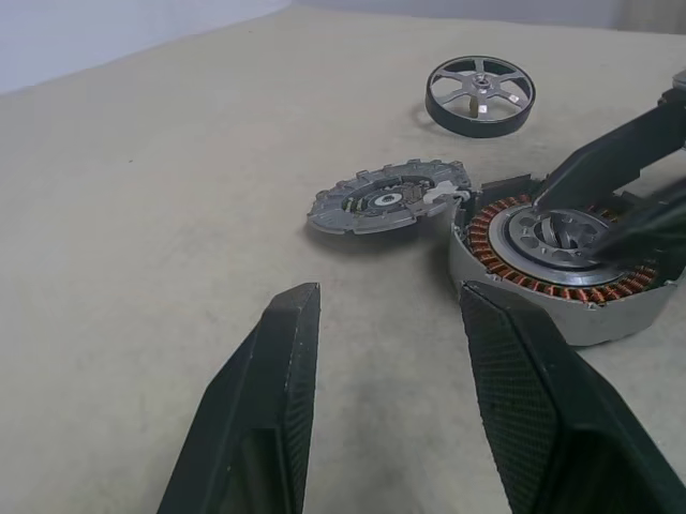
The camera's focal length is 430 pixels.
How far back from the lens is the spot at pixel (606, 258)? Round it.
about 14 centimeters

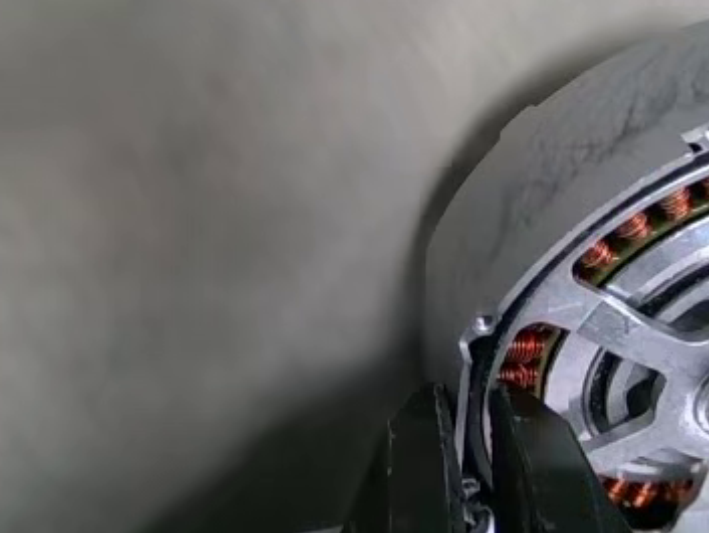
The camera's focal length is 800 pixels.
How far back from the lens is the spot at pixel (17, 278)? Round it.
about 9 centimeters

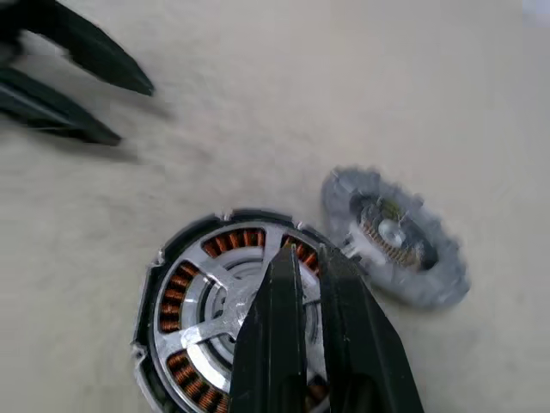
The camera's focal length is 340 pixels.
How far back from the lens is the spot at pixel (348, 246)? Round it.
about 16 centimeters

